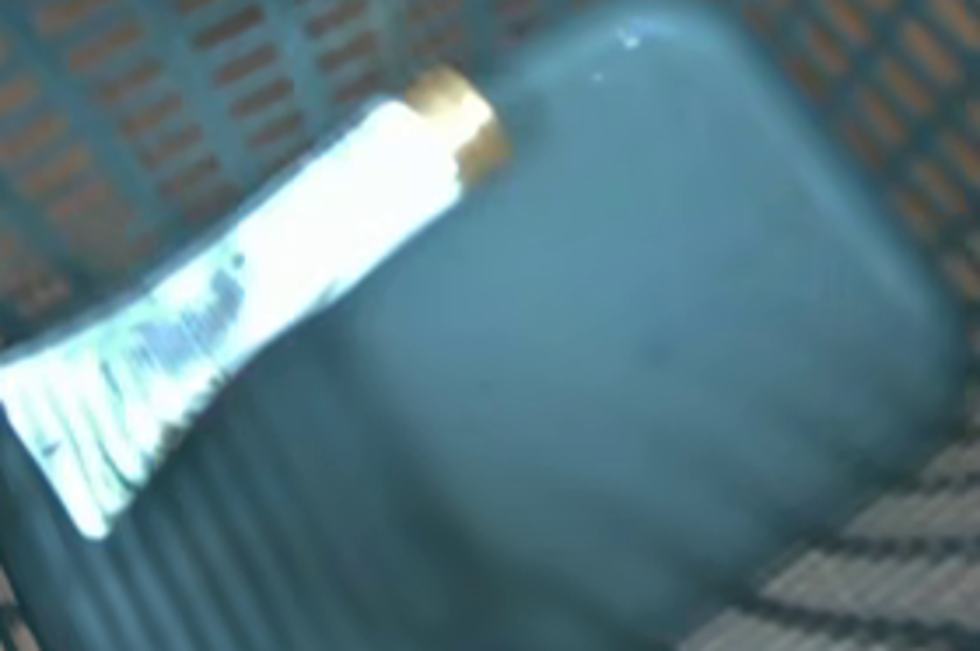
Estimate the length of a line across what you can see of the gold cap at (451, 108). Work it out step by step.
Real size ≈ 4.9 cm
Edges: (425, 70), (495, 170)
Size in pixels = √((495 - 425)² + (170 - 70)²) = 122 px
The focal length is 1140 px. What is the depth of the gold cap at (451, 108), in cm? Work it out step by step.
Distance from the camera = focal length × real size / size in pixels = 1140 × 4.9 / 122 = 45.8 cm
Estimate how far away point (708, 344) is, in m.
0.449
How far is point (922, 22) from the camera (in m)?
0.397
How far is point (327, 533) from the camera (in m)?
0.423
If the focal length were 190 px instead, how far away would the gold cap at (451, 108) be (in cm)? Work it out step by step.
Distance from the camera = focal length × real size / size in pixels = 190 × 4.9 / 122 = 7.6 cm
